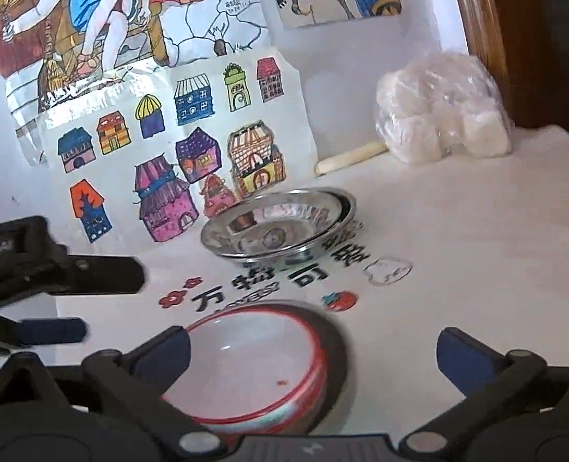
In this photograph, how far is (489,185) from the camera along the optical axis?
16.82 inches

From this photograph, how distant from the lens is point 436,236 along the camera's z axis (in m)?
0.365

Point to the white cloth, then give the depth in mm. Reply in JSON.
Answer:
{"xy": [544, 250], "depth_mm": 286}

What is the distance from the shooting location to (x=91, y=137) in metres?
0.445

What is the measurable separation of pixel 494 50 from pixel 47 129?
2.388 feet

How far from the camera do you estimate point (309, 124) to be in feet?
1.931

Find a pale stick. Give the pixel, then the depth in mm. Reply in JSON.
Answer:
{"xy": [351, 159], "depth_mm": 600}

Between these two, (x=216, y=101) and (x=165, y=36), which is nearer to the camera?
(x=165, y=36)

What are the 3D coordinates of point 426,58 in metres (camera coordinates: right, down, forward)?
(0.205, -0.257, 0.502)

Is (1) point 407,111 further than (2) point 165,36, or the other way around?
(1) point 407,111

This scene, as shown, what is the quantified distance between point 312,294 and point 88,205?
1.066 ft

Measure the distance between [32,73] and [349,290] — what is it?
0.456 metres

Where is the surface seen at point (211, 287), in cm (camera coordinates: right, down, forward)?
(-7.7, 5.9, 39.9)

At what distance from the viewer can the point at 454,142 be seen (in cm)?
53.0

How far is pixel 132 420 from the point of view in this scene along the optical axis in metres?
0.062

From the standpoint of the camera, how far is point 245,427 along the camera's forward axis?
153 millimetres

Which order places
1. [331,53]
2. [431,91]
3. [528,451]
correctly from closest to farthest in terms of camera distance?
[528,451] → [431,91] → [331,53]

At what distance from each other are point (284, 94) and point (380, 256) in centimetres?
31.5

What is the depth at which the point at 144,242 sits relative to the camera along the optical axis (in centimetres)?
51.5
